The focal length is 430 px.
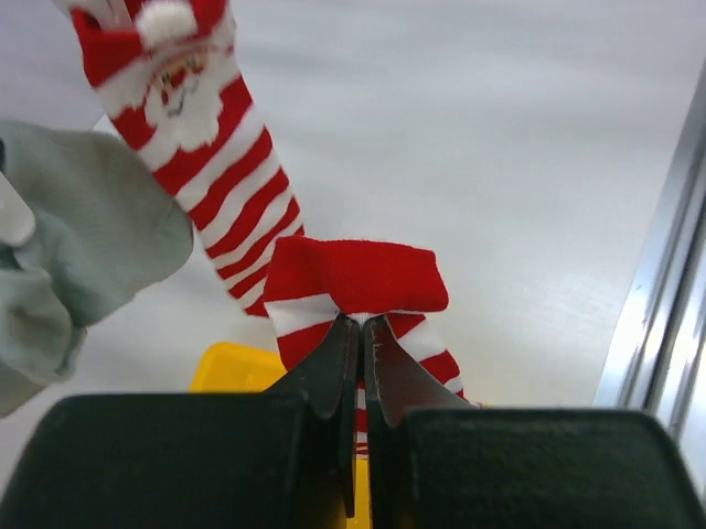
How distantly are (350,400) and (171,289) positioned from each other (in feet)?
1.445

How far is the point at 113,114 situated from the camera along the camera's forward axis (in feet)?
0.607

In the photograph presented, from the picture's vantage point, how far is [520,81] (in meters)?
0.480

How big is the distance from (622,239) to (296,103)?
1.302 feet

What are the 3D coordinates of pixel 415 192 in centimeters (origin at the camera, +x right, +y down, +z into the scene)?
(5.9, -7.6, 45.0)

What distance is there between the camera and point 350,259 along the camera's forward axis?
0.133 meters

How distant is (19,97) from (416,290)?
618 mm

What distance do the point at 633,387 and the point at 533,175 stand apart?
0.212 meters

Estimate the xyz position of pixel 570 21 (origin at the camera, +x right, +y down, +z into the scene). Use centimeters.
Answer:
(24.8, -28.6, 49.9)

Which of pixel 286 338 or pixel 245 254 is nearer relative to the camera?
pixel 286 338

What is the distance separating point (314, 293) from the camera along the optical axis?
0.479 ft

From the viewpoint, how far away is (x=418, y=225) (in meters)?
0.433

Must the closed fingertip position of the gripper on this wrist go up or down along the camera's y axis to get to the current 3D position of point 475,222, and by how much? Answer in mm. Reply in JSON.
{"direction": "up", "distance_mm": 61}

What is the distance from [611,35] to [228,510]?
0.602 metres

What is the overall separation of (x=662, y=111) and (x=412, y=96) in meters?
0.258

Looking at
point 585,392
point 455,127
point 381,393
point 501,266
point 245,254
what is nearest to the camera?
point 381,393

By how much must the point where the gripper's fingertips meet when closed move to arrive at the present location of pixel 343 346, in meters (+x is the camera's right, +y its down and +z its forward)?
(-0.005, 0.001, -0.042)

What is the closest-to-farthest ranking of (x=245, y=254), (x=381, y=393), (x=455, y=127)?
1. (x=381, y=393)
2. (x=245, y=254)
3. (x=455, y=127)

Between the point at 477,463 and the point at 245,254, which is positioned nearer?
the point at 477,463

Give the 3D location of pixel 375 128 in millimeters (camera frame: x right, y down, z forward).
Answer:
(20, -158, 496)

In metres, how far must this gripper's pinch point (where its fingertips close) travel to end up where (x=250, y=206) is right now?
0.137

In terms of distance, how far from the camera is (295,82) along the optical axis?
1.829 ft

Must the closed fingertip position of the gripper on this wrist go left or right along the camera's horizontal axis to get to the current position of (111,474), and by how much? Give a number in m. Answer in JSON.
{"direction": "left", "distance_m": 0.019}

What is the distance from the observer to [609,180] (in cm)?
40.9

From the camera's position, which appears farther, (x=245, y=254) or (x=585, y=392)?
(x=585, y=392)

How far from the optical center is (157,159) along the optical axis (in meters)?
0.210

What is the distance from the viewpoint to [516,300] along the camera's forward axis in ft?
1.253
